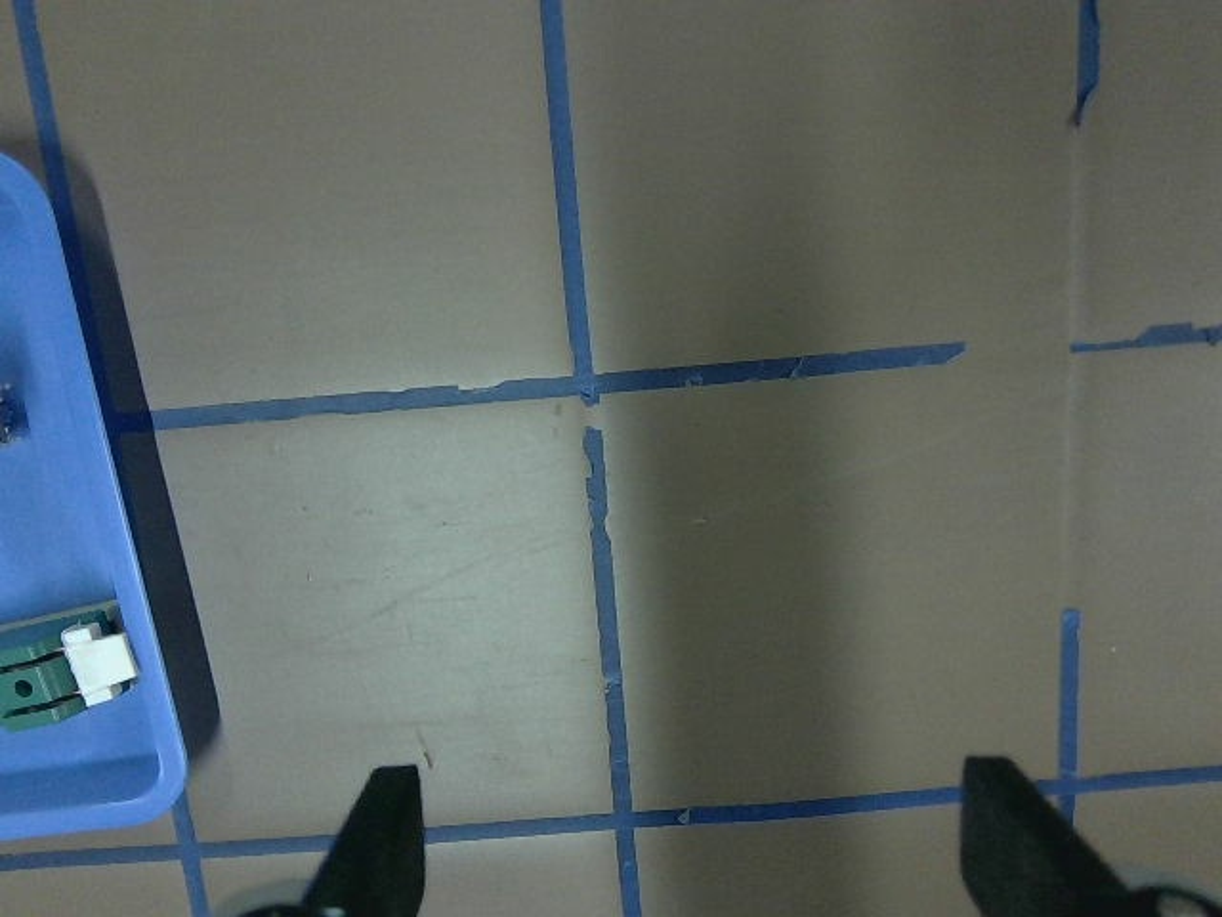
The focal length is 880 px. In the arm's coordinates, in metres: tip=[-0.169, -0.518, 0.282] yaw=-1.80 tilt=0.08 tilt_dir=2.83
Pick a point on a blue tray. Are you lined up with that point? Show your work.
Blue tray: at (104, 768)
Where the gripper would land: (644, 471)
Error right in the image ≈ -0.292 m
Error up in the image ≈ -0.161 m
Image right, in the arm's axes = (cos(yaw), sin(yaw)) = (cos(-1.80), sin(-1.80)) = (-0.227, -0.974)
Image up, in the arm's axes = (-sin(yaw), cos(yaw)) = (0.974, -0.227)
Move = error right × image right + error up × image up = -0.292 × (-0.227, -0.974) + (-0.161) × (0.974, -0.227) = (-0.091, 0.321) m
New position = tip + move = (-0.169, -0.518) + (-0.091, 0.321) = (-0.260, -0.197) m
Distance to move = √((-0.091)² + 0.321²) = 0.334 m
Lined up (within 0.02 m)? 0.334 ≥ 0.02, so no
